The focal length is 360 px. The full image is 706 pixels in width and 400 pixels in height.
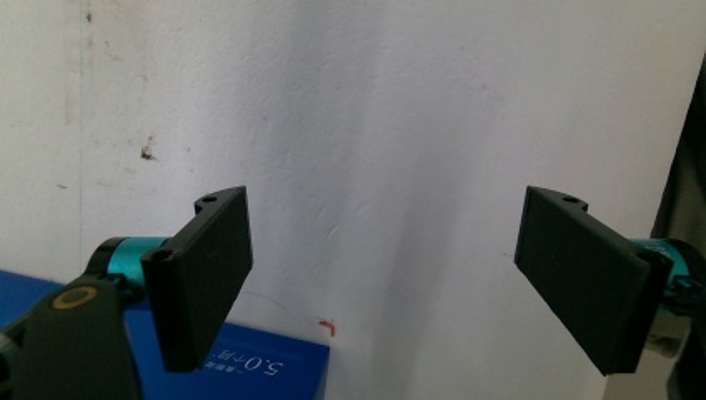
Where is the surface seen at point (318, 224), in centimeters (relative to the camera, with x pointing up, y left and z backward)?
(-1.3, 1.8, -19.0)

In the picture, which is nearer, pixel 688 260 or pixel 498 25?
pixel 688 260

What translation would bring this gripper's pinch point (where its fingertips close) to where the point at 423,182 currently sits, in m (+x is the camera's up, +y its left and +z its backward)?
(0.016, -0.026, -0.067)

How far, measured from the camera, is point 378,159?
0.595 feet

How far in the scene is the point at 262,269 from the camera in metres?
0.20

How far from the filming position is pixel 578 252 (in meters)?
0.08

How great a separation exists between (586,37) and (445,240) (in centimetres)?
11.3

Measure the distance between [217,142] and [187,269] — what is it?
137 mm

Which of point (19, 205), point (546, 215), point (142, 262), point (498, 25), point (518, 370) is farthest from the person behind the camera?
point (19, 205)

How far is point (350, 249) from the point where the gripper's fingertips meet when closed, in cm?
8.0

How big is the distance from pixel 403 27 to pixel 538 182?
0.10m

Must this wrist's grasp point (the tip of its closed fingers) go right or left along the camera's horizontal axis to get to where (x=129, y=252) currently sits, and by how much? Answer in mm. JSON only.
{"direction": "left", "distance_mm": 55}

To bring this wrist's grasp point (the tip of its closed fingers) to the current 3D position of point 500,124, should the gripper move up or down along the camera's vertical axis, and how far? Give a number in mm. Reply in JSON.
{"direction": "up", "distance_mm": 44}

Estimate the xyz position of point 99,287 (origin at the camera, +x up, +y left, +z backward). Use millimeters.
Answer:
(-15, 43, -61)

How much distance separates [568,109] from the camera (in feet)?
0.55

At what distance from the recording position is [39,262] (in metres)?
0.21

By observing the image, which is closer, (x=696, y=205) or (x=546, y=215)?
(x=546, y=215)

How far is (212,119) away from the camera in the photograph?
189mm

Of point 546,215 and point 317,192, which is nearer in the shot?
point 546,215

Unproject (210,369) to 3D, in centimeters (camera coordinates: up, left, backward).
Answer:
(-7.7, 6.5, -16.4)

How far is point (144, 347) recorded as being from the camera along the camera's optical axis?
0.17 metres

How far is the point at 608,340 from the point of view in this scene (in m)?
0.07

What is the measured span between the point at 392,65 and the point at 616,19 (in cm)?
10.1

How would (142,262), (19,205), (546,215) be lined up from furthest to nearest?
(19,205) > (546,215) > (142,262)

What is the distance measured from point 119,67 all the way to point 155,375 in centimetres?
15.6

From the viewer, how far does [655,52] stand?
160 millimetres

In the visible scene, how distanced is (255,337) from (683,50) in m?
0.25
